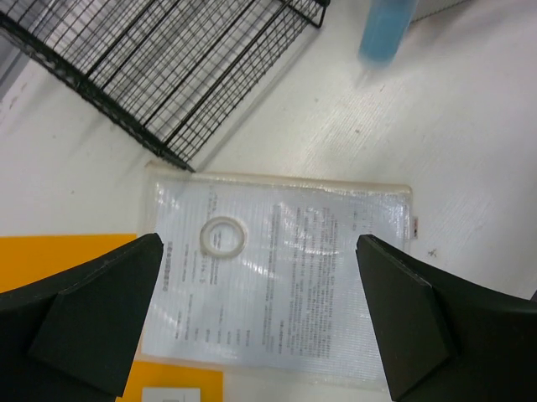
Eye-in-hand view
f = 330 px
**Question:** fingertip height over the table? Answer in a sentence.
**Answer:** The tool tip's height over the table is 0.246 m.

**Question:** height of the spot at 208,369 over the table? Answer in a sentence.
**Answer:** Measured up from the table, the spot at 208,369 is at 0.000 m.

